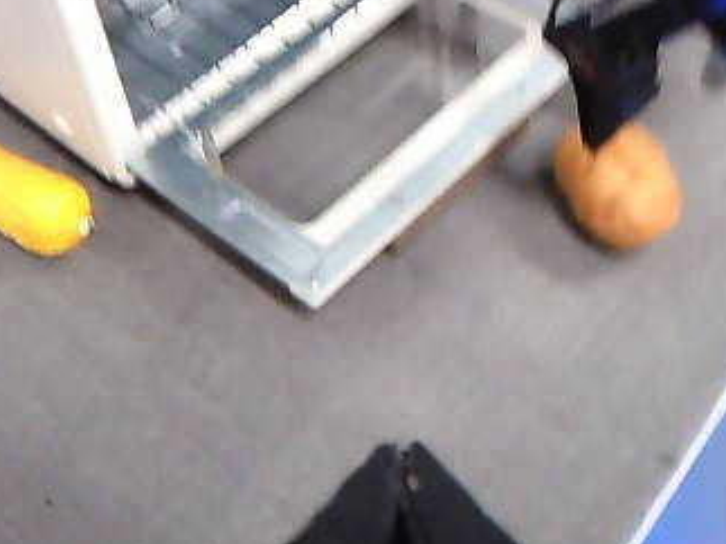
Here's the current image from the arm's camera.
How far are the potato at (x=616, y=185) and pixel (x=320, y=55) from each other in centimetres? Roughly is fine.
22 cm

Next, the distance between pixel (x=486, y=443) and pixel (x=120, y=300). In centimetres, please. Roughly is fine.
23 cm

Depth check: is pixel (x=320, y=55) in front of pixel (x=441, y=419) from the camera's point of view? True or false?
false

